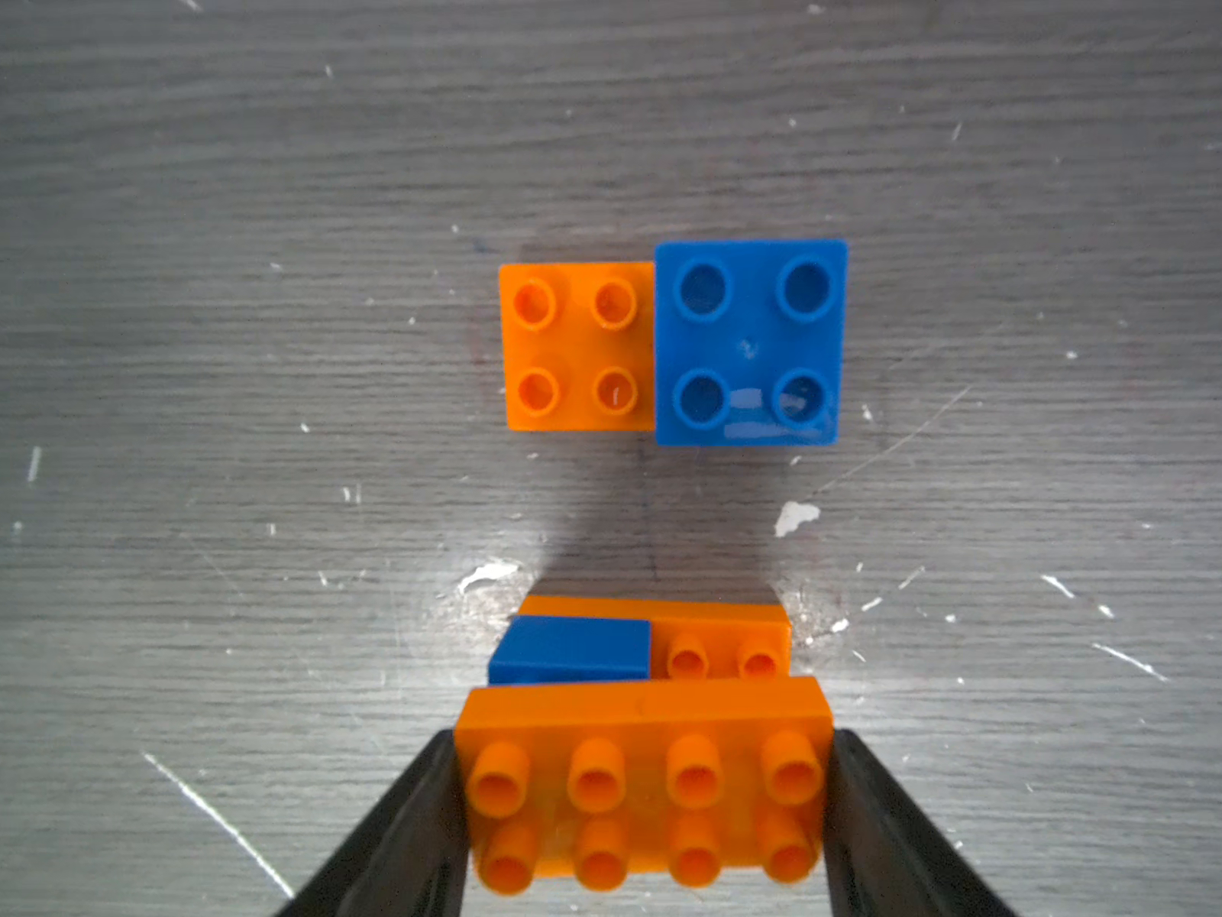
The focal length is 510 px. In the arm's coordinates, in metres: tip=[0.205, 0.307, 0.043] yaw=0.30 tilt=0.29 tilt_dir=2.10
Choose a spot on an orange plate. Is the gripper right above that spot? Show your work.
Orange plate: pixel (577, 310)
Going straight down, the gripper lands at: (662, 753)
Offset right in the picture ≈ -0.018 m
Offset up in the picture ≈ 0.076 m
Picture right, in the arm's axes = (cos(yaw), sin(yaw)) = (cos(0.30), sin(0.30)) = (0.955, 0.296)
Picture up, in the arm's axes = (-sin(yaw), cos(yaw)) = (-0.296, 0.955)
Move = offset right · picture right + offset up · picture up = -0.018 · (0.955, 0.296) + 0.076 · (-0.296, 0.955) = (-0.040, 0.067) m
New position = tip + move = (0.205, 0.307) + (-0.040, 0.067) = (0.165, 0.374) m
Distance to move = √((-0.040)² + 0.067²) = 0.078 m
Lined up (within 0.02 m)? 0.078 ≥ 0.02, so no
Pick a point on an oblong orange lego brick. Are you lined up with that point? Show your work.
Oblong orange lego brick: pixel (709, 638)
Going straight down, the gripper lands at: (662, 753)
Offset right in the picture ≈ 0.009 m
Offset up in the picture ≈ 0.010 m
Picture right, in the arm's axes = (cos(yaw), sin(yaw)) = (cos(0.30), sin(0.30)) = (0.955, 0.296)
Picture up, in the arm's axes = (-sin(yaw), cos(yaw)) = (-0.296, 0.955)
Move = offset right · picture right + offset up · picture up = 0.009 · (0.955, 0.296) + 0.010 · (-0.296, 0.955) = (0.006, 0.012) m
New position = tip + move = (0.205, 0.307) + (0.006, 0.012) = (0.211, 0.319) m
Distance to move = √(0.006² + 0.012²) = 0.013 m
Lined up (within 0.02 m)? 0.013 < 0.02, so yes
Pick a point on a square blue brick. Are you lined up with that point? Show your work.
Square blue brick: pixel (751, 300)
Going straight down, the gripper lands at: (662, 753)
Offset right in the picture ≈ 0.014 m
Offset up in the picture ≈ 0.075 m
Picture right, in the arm's axes = (cos(yaw), sin(yaw)) = (cos(0.30), sin(0.30)) = (0.955, 0.296)
Picture up, in the arm's axes = (-sin(yaw), cos(yaw)) = (-0.296, 0.955)
Move = offset right · picture right + offset up · picture up = 0.014 · (0.955, 0.296) + 0.075 · (-0.296, 0.955) = (-0.009, 0.076) m
New position = tip + move = (0.205, 0.307) + (-0.009, 0.076) = (0.196, 0.383) m
Distance to move = √((-0.009)² + 0.076²) = 0.077 m
Lined up (within 0.02 m)? 0.077 ≥ 0.02, so no
